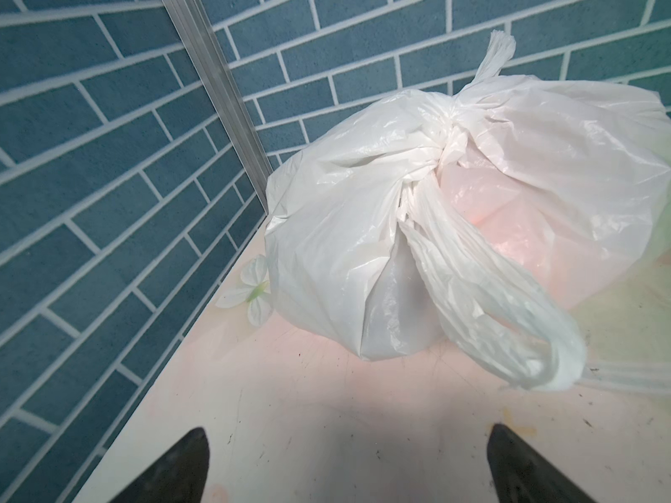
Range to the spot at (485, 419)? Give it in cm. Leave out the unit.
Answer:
15.8
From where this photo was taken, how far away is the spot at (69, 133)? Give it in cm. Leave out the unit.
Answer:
28.2
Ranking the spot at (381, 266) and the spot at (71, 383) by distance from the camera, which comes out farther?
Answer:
spot at (71, 383)
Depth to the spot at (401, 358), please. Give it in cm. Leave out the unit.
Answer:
20.1
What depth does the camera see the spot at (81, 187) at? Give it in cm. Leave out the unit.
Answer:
28.4
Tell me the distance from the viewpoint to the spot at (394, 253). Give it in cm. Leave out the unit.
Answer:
17.3
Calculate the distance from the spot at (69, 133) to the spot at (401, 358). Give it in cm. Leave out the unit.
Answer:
35.5
